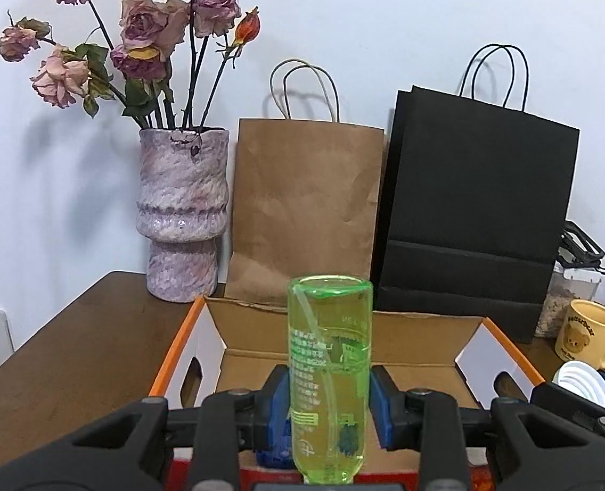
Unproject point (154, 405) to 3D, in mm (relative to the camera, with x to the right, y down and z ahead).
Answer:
(-38, 40, 91)

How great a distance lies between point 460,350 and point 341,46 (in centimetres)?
46.0

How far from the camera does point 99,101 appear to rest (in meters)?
0.594

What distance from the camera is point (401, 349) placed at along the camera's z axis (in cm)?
44.2

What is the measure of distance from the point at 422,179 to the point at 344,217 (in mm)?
120

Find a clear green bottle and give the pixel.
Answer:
[329,374]

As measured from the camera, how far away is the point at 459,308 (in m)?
0.520

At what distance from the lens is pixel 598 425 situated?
0.348ft

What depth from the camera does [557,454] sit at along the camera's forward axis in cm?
5.7

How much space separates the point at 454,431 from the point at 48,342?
19.23 inches

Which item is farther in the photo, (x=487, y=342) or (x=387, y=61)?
(x=387, y=61)

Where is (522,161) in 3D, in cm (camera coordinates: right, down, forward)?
(28.9, -11.7, 46.4)

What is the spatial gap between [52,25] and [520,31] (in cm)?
81.1

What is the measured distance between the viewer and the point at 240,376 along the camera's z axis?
40.2 cm

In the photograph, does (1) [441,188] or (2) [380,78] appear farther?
(2) [380,78]

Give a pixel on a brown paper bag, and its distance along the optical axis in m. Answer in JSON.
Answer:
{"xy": [304, 209], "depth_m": 0.550}

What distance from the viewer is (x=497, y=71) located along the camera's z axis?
533 millimetres

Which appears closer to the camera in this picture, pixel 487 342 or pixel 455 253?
pixel 487 342

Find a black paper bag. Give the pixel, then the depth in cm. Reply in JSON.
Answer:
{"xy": [472, 220], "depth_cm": 49.1}

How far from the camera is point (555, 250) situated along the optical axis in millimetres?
484
